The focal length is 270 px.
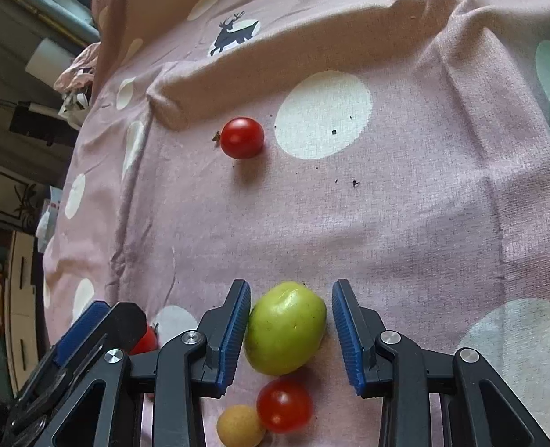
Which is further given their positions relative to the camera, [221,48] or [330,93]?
[221,48]

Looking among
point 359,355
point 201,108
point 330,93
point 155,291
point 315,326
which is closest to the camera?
point 359,355

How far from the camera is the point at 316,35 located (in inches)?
6.03

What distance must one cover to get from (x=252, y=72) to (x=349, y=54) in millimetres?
75

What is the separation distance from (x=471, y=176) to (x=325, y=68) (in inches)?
4.90

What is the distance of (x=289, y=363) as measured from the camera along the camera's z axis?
100 mm

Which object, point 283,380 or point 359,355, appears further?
point 283,380

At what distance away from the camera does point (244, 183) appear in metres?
0.18

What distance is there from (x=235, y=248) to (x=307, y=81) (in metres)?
0.13

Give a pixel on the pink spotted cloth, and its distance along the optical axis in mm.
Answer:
(383, 215), 125 mm

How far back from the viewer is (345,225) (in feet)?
0.44

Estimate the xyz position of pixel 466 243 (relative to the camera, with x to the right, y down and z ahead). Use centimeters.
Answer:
(8.1, 0.9, 9.4)

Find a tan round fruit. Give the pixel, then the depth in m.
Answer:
[239,427], 0.107 m

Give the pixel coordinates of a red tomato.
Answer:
(283, 405)

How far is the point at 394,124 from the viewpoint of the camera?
13.4cm

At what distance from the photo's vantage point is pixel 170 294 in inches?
7.17

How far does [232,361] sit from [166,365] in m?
0.02

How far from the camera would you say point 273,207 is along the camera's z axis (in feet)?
0.52

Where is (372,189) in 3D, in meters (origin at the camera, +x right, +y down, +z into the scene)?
(0.050, -0.017, 0.132)

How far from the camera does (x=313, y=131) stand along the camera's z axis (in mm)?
161

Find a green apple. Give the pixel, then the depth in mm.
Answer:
[285, 328], 99 mm
